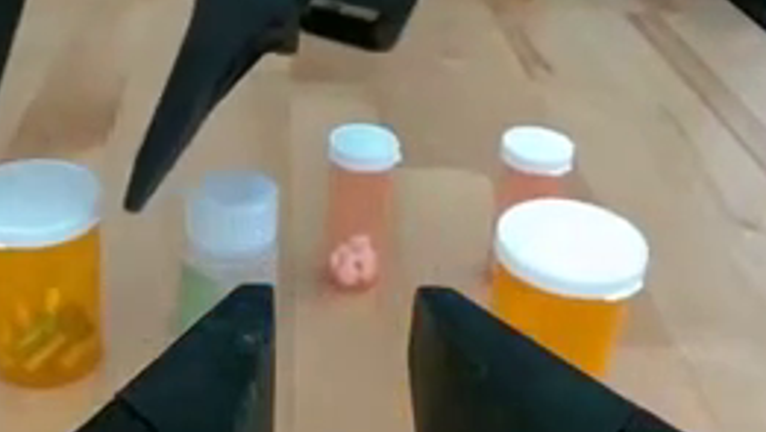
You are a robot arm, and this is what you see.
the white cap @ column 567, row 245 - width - 1.7 inches
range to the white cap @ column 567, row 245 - 11.2 inches
